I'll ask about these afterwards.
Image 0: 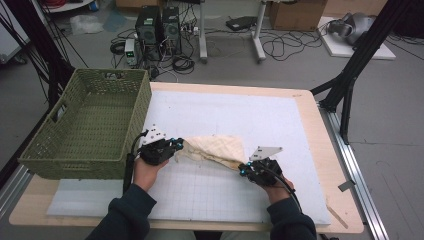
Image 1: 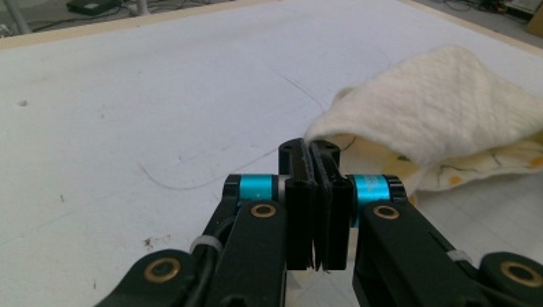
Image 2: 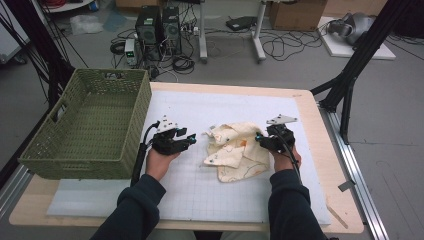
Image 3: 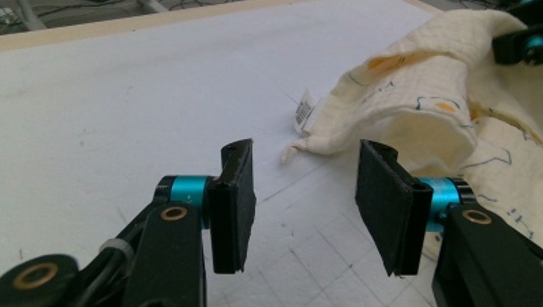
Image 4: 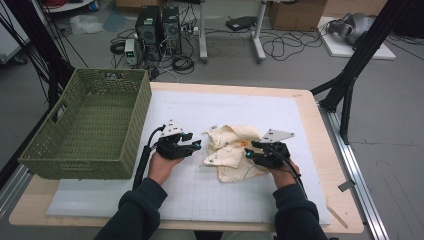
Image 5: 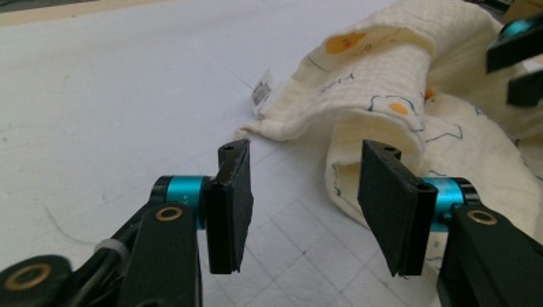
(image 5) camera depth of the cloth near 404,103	137 millimetres
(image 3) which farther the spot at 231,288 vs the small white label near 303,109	the small white label near 303,109
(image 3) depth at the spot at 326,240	159 millimetres
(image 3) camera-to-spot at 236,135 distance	206 millimetres
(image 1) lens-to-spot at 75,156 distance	184 millimetres
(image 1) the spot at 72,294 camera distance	130 millimetres
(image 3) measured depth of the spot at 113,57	254 millimetres
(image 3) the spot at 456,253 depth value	64 millimetres
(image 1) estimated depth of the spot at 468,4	2765 millimetres
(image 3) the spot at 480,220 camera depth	66 millimetres
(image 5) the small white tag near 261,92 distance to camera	218 millimetres
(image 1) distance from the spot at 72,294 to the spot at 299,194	119 millimetres
